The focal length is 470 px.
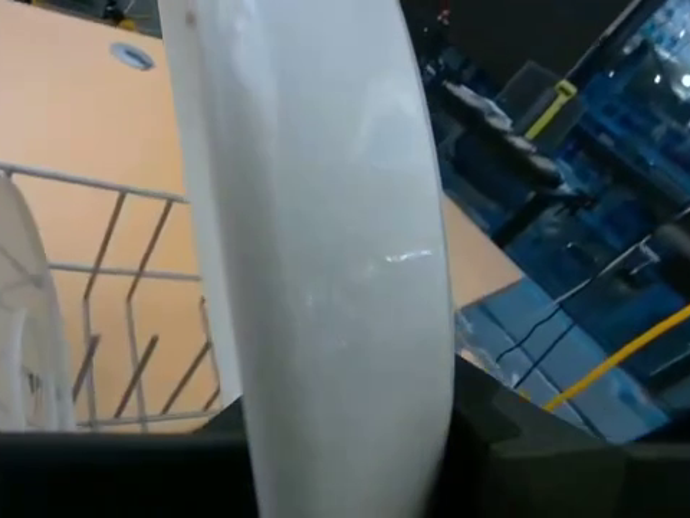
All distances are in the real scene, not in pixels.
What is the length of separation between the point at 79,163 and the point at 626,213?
10.434 feet

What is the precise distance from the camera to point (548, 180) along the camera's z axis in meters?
1.557

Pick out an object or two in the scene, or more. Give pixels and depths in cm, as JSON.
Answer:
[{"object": "held plate", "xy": [315, 246], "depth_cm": 5.7}]

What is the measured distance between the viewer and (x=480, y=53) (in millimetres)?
3090

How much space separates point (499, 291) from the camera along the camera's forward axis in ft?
3.016

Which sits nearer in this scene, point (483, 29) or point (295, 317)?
point (295, 317)

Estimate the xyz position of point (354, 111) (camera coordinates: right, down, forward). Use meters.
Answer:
(0.001, -0.019, 0.061)

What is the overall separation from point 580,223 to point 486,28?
1.377m

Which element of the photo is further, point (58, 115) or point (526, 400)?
point (58, 115)

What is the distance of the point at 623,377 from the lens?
271.6cm

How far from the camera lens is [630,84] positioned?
2917mm

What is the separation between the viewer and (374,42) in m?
0.064

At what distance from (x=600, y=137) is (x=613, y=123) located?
10.2 cm

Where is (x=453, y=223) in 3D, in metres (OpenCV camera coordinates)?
(0.223, -0.073, 0.994)

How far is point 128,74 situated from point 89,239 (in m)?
0.387

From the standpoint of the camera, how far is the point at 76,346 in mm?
347

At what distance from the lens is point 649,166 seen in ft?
9.526

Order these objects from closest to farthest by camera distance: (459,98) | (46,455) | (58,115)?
(46,455), (58,115), (459,98)
